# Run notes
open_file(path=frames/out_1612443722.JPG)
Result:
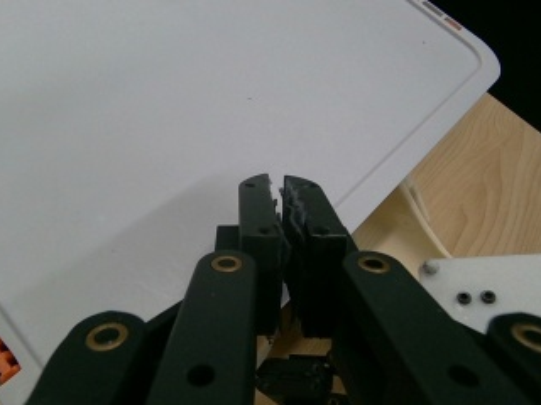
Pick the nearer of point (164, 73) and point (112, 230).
point (112, 230)
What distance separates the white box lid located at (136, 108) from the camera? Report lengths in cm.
12.1
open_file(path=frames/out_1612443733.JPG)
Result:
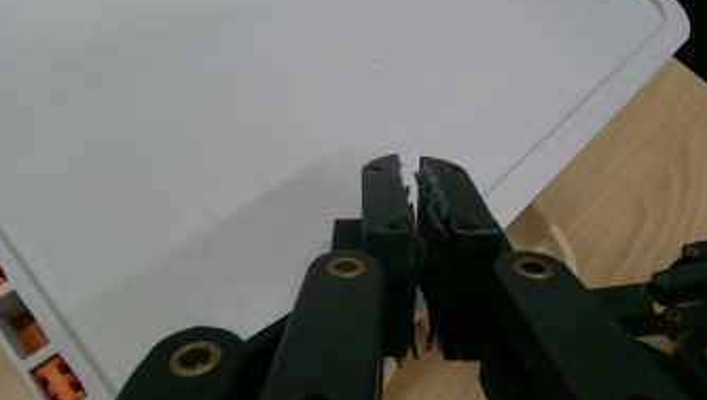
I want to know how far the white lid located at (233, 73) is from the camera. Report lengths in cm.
12.4
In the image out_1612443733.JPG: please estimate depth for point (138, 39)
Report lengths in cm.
12.3
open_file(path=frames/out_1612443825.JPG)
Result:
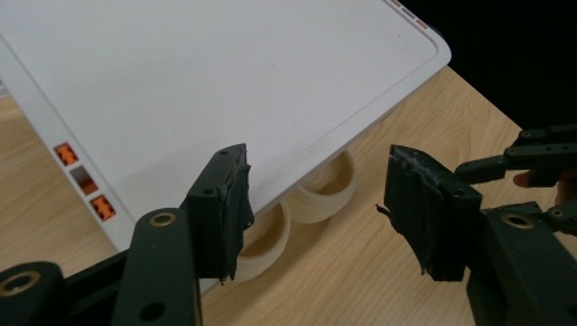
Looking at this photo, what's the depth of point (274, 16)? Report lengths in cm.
18.5
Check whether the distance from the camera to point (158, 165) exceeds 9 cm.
yes
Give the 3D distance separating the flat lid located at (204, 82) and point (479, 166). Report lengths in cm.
21.7
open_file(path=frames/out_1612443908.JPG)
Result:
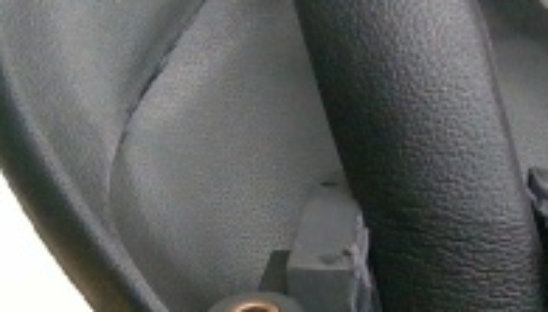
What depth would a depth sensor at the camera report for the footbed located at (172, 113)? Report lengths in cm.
12.4
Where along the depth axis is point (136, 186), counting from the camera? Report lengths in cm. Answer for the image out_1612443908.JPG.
11.1
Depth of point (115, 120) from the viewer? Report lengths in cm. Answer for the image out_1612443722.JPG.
11.7
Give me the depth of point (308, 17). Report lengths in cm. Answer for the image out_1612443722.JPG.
17.0
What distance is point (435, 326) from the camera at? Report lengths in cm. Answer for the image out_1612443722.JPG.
5.6
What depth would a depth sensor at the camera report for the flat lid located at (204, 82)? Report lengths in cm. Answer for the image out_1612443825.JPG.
14.8
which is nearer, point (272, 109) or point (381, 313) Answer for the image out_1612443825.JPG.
point (272, 109)
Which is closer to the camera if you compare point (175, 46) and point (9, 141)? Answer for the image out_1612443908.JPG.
point (9, 141)
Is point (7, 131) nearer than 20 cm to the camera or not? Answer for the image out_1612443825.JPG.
no
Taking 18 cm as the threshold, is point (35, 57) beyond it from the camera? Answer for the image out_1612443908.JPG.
no
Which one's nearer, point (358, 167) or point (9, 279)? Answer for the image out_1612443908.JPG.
point (358, 167)
